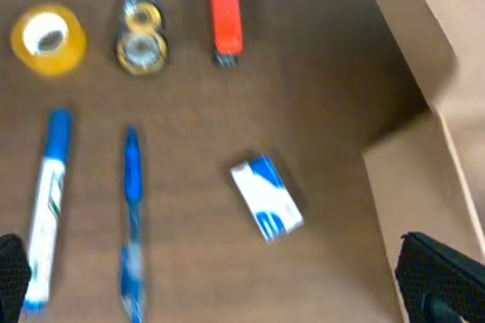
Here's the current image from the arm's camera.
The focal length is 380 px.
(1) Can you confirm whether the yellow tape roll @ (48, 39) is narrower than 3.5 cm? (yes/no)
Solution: No
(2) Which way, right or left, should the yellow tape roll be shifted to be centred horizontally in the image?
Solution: right
